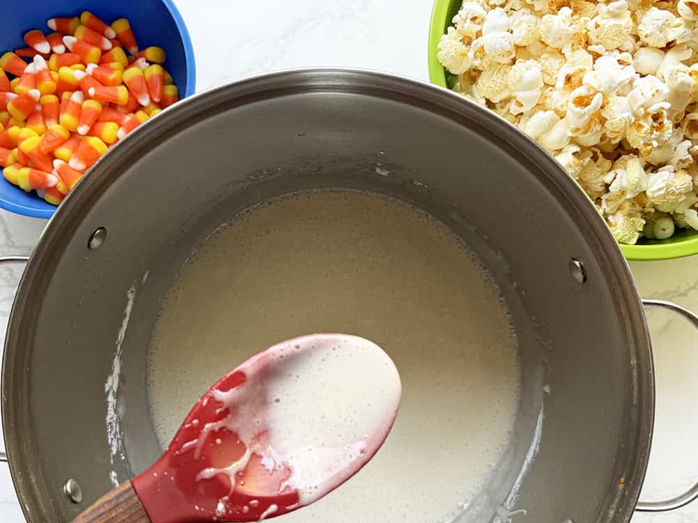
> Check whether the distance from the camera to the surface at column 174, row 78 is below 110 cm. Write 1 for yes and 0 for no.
1
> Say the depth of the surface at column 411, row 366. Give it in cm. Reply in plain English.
From the viewpoint of this photo, the surface at column 411, row 366 is 54.1 cm away.
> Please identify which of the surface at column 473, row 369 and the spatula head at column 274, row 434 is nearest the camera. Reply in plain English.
Of the surface at column 473, row 369 and the spatula head at column 274, row 434, the camera is closer to the spatula head at column 274, row 434.
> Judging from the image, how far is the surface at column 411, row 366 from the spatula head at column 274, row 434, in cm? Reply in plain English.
The distance of the surface at column 411, row 366 from the spatula head at column 274, row 434 is about 11.2 cm.
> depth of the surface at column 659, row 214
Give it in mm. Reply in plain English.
From the lens, the surface at column 659, row 214 is about 499 mm away.
